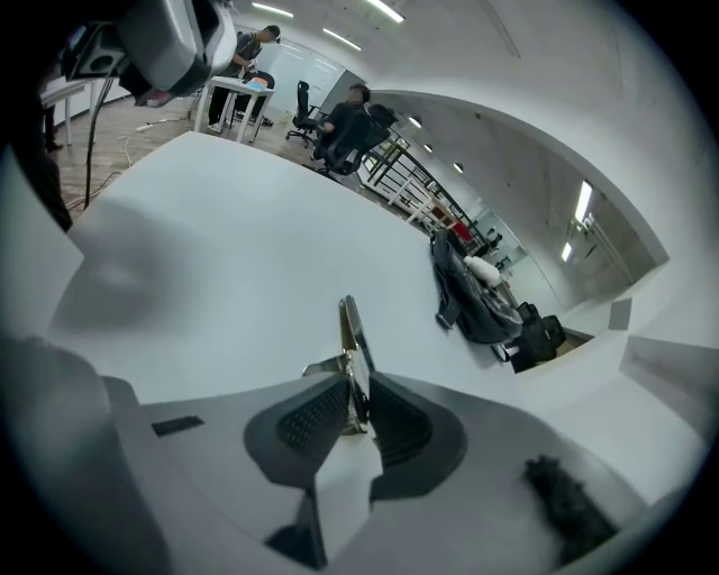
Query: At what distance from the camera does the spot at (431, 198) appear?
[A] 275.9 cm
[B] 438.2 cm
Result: A
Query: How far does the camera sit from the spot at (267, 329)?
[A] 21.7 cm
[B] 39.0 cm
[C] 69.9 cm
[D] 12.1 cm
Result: D
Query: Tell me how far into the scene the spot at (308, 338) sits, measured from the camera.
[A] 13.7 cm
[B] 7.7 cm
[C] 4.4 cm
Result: A
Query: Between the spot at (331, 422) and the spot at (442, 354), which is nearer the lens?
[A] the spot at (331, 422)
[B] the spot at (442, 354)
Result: A
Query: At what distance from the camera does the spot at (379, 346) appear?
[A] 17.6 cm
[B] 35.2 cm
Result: A
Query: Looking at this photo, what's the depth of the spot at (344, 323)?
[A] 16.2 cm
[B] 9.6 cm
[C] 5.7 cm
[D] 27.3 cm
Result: A
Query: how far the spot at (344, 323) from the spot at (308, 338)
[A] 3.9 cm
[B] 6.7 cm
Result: A
